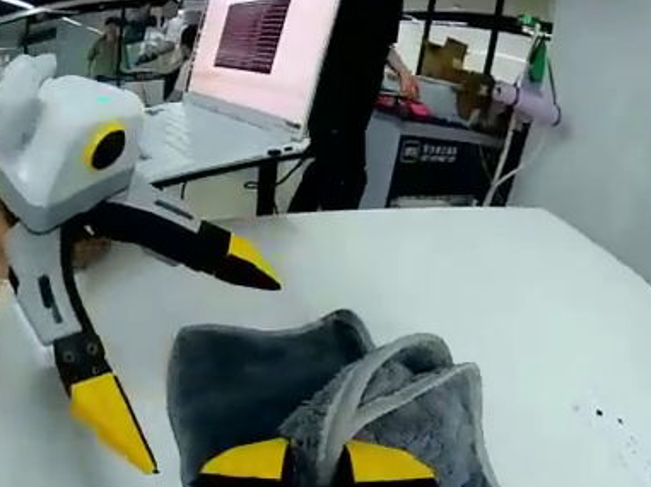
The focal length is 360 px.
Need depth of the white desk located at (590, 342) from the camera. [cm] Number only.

38.0

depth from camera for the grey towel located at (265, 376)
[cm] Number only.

25.8

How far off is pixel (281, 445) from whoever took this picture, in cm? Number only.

9.6

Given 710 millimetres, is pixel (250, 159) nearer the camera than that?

Yes.

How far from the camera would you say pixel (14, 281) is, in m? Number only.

0.123

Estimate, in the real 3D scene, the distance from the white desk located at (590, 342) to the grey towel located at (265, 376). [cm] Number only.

42.8

